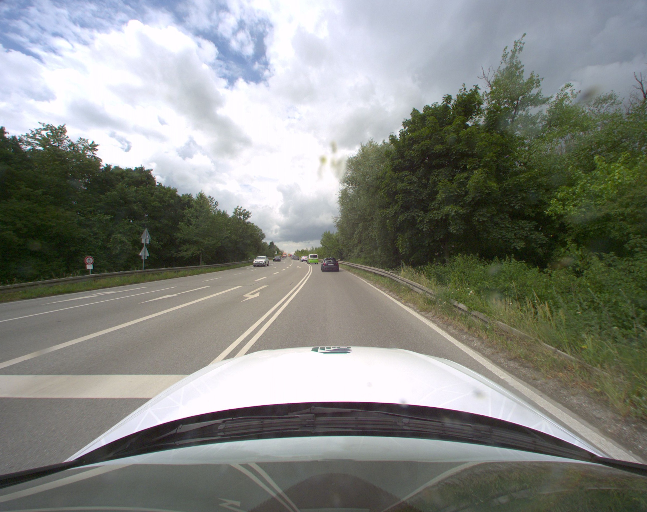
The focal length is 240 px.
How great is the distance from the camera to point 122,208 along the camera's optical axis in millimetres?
27040

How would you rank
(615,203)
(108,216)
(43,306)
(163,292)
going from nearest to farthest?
(615,203) < (43,306) < (163,292) < (108,216)

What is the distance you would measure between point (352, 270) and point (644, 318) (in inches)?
805

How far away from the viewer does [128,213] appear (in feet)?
93.4

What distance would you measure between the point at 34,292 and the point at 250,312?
1102 cm

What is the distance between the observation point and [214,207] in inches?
1965

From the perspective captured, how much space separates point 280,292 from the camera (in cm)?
1050

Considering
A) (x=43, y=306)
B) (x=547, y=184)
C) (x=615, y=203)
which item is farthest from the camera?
(x=547, y=184)

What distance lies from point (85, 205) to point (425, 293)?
3346cm

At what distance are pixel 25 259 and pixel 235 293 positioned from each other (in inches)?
835

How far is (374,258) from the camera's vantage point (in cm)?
2605

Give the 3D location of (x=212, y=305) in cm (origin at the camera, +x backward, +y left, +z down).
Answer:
(-782, 374, 162)

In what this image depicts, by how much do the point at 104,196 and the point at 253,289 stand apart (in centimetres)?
2992

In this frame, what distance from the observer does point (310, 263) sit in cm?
4708

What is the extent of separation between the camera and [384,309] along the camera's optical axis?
6.72 metres

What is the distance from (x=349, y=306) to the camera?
7376 mm

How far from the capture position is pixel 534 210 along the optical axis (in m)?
11.7

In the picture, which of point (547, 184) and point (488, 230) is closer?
point (488, 230)

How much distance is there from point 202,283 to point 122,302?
22.0 ft

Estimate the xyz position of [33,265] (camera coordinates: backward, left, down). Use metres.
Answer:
(-19.07, 23.19, 0.84)

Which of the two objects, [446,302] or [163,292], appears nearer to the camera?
[446,302]

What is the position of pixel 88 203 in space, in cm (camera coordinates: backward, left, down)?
(-2545, 2514, -527)

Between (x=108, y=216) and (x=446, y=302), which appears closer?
(x=446, y=302)
